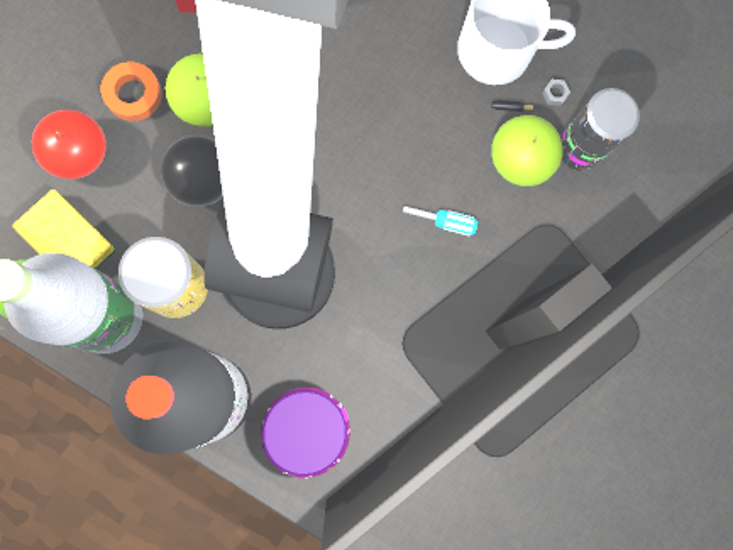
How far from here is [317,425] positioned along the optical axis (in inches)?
33.92

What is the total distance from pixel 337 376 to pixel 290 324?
0.258 feet

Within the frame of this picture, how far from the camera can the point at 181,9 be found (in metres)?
1.022

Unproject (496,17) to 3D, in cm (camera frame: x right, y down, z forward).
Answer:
(14.8, -29.3, 103.9)

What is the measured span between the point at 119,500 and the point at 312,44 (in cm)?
126.5

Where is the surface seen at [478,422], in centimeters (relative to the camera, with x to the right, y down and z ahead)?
(7.2, 9.4, 59.5)

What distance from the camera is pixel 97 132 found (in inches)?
37.88

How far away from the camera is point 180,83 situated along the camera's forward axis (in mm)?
953

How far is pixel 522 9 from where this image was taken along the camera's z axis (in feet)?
3.282

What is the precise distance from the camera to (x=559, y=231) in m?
1.002

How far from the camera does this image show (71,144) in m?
0.943

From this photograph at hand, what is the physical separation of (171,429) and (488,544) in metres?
0.408

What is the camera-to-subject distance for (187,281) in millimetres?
872

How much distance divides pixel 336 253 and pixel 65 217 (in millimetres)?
278

